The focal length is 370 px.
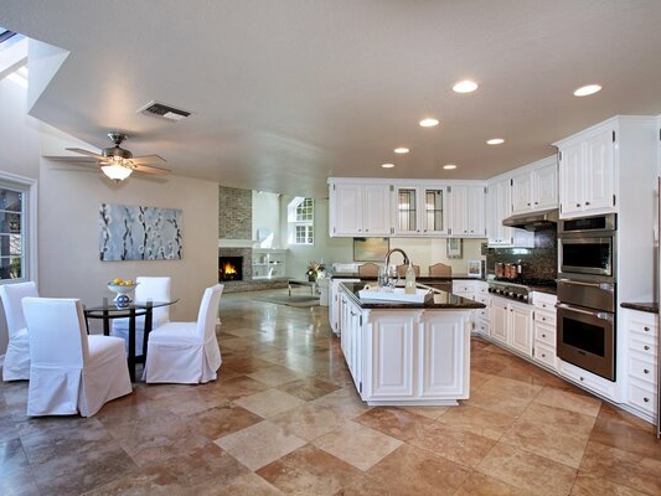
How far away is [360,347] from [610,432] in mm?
1925

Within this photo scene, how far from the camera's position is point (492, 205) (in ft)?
18.8

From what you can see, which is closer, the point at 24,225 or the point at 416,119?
the point at 416,119

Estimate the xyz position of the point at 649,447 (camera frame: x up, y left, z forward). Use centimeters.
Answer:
(-135, -216, 257)

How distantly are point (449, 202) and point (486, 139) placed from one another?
2.26 metres

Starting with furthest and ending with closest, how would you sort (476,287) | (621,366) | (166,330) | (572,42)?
(476,287) → (166,330) → (621,366) → (572,42)

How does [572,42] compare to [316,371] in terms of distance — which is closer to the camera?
[572,42]

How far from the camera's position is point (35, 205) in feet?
14.7

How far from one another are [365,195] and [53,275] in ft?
14.6

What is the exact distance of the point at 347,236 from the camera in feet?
19.1

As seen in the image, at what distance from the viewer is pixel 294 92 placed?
262cm

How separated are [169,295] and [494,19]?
14.1 feet

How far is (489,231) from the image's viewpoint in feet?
18.9

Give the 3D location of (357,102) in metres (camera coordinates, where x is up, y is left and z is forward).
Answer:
(1.10, -0.20, 2.79)

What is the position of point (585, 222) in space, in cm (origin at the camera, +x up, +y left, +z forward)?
(23, -236, 348)

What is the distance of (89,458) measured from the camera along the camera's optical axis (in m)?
2.29

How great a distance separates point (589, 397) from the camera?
342 cm

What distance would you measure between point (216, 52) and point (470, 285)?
15.7 feet

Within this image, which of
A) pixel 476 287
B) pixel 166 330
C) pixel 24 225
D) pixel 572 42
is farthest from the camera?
pixel 476 287

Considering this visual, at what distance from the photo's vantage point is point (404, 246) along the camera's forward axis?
6651 millimetres

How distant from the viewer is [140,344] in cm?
445

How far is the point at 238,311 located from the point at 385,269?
15.8 ft
